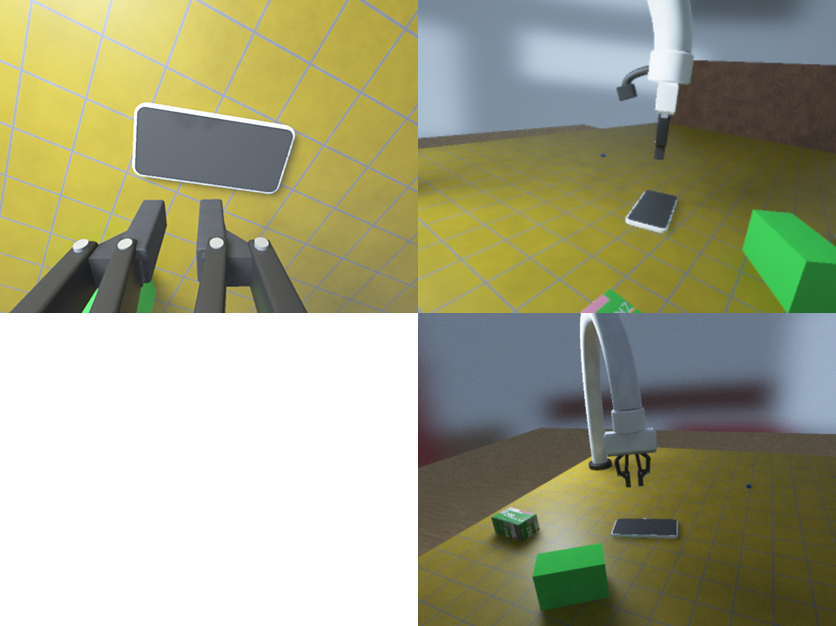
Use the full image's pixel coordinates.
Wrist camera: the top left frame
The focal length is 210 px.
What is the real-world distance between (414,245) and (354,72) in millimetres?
227

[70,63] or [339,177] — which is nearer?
[70,63]

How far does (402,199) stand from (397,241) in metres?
0.06

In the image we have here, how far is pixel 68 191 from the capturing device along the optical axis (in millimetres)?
223

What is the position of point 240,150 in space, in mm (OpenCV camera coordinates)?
(29, -5, 200)

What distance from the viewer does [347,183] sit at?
0.732ft

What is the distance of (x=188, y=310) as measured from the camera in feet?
0.96

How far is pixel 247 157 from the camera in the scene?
0.20 meters

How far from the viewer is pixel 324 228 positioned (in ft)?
0.80

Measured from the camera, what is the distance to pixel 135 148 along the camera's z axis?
0.20 metres

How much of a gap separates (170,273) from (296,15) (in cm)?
30.1

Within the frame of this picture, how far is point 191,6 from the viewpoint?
165 millimetres

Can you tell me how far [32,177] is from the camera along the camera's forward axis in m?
0.22

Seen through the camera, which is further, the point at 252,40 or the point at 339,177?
the point at 339,177

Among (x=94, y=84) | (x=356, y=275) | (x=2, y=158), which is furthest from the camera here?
(x=356, y=275)

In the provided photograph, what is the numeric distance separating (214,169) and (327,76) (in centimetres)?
13.0

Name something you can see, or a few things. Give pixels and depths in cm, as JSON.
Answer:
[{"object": "phone", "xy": [210, 149], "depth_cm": 19.9}]

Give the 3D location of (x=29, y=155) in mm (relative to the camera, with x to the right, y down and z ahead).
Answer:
(-176, -2, 208)
